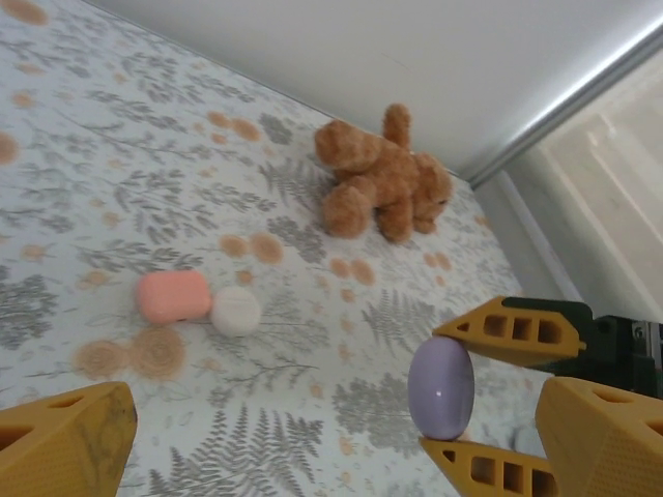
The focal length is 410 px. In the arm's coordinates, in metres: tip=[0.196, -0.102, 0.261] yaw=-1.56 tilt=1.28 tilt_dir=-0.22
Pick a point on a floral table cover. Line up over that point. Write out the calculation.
Floral table cover: at (148, 159)
Spot straight below the gripper: below the image
Error right in the image ≈ -0.065 m
Error up in the image ≈ 0.325 m
Image right, in the arm's axes = (cos(yaw), sin(yaw)) = (cos(-1.56), sin(-1.56)) = (0.011, -1.000)
Image up, in the arm's axes = (-sin(yaw), cos(yaw)) = (1.000, 0.011)
Move = error right * image right + error up * image up = -0.065 * (0.011, -1.000) + 0.325 * (1.000, 0.011) = (0.324, 0.069) m
New position = tip + move = (0.196, -0.102) + (0.324, 0.069) = (0.520, -0.033) m
Distance to move = sqrt(0.324^2 + 0.069^2) = 0.331 m
Lined up already (within 0.02 m)? 0.331 >= 0.02, so no
